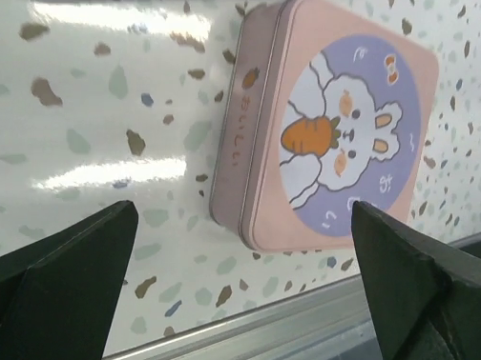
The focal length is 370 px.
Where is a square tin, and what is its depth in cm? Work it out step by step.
Position in the image: (329, 104)
Opposite edges: (302, 249), (347, 11)
Apparent size = sqrt((347 - 302)^2 + (249 - 11)^2) = 242 px
True size ≈ 17.8 cm
Distance = focal length * true size / apparent size = 370 * 17.8 / 242 = 27.2 cm
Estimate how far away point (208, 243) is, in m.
0.30
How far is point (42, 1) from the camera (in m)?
0.21
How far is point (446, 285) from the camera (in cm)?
7.5
